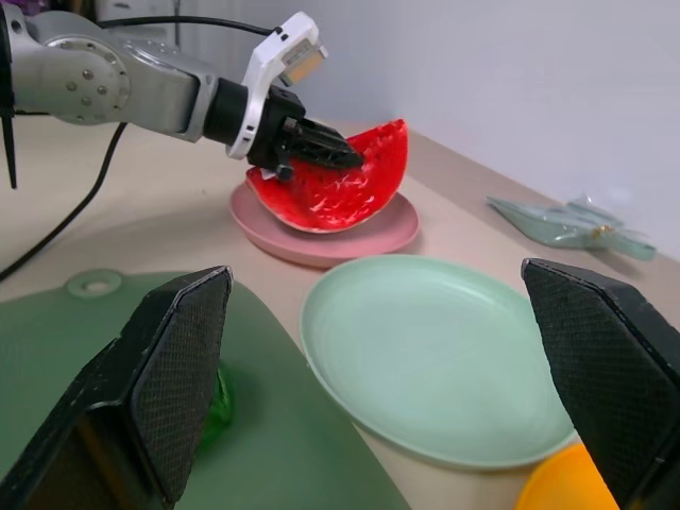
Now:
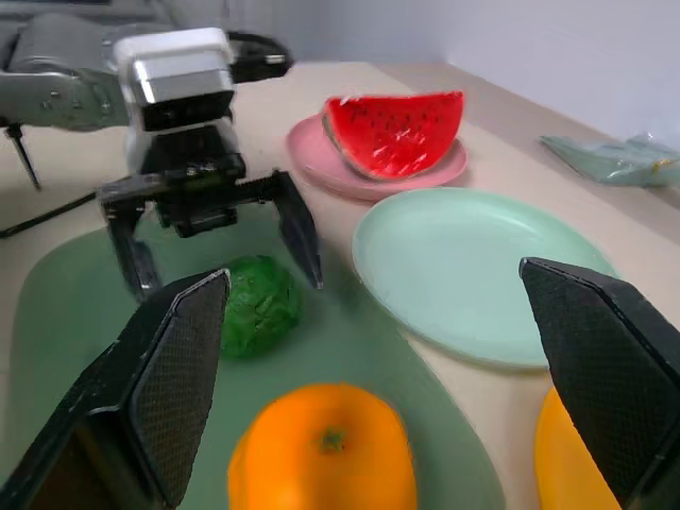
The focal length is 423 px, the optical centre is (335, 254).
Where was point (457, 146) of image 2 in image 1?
[406, 204]
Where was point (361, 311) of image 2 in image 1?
[306, 402]
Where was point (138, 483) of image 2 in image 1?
on the gripper
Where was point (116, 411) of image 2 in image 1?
on the gripper
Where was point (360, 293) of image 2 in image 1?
[306, 379]
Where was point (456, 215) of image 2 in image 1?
[409, 283]
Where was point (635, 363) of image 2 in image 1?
on the gripper
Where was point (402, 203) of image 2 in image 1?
[352, 271]
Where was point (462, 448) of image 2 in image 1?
out of view
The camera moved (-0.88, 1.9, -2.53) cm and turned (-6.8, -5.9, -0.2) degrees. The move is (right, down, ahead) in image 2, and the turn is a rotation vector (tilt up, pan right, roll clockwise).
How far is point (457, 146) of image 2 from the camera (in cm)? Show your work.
Match in image 1: (406, 204)
Lens distortion: small
Without the rotation = (406, 204) rotated by (6.8, 5.9, 0.2) degrees = (454, 151)
Shift in y = 151 − 146 = 5 px, too small to triangulate
Depth ≈ 49.2 cm
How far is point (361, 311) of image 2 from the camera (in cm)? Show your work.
Match in image 1: (306, 402)
Lens distortion: small
Without the rotation = (306, 402) rotated by (6.8, 5.9, 0.2) degrees = (349, 347)
Shift in y = 347 − 311 = 36 px
Pixels from centre = 347 − 254 = 93 px
Depth = (focal length × move down − pixels from centre × move ahead) / shift = (423 × 1.9 − 93 × (-2.53)) / 36 = (803.7 − (-235.29)) / 36 = 1038.99 / 36 = 28.9 cm
